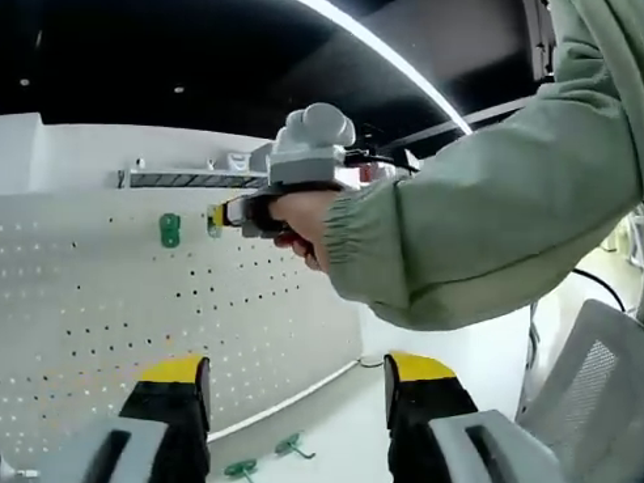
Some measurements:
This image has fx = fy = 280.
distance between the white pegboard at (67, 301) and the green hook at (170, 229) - 16.6 cm.
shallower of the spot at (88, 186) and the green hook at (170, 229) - The green hook at (170, 229).
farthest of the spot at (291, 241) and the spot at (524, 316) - The spot at (524, 316).
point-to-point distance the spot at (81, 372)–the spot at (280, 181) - 32.2 cm.
